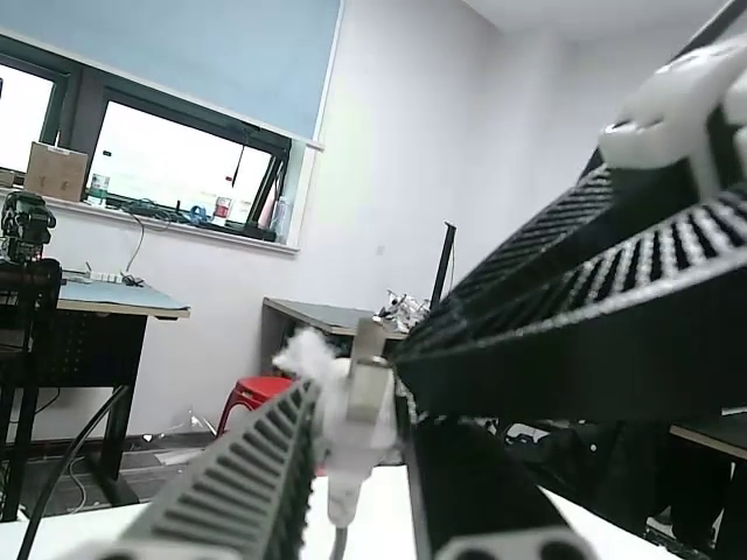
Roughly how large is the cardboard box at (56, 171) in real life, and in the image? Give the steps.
Physical span ≈ 16.3 cm
Endpoints: (51, 196), (61, 148)
Apparent span = √((61 − 51)² + (196 − 148)²) = 49 px
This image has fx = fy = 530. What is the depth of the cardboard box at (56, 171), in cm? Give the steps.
Distance from the camera = focal length × physical span / apparent span = 530 × 16.3 / 49 = 176.3 cm
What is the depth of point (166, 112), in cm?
205.9
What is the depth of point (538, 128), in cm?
279.5
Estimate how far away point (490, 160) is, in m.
2.89
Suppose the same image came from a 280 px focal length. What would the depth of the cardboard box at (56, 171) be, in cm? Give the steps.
Distance from the camera = focal length × physical span / apparent span = 280 × 16.3 / 49 = 93.1 cm
